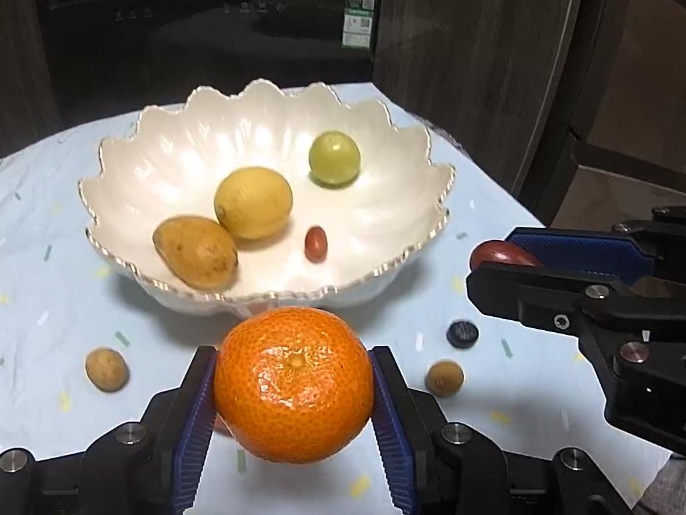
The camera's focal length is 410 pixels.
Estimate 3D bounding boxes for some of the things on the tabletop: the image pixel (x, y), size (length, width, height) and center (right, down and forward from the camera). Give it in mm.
1. small brown longan: [107, 369], [27, 19, 18], [-139, 70, 210] mm

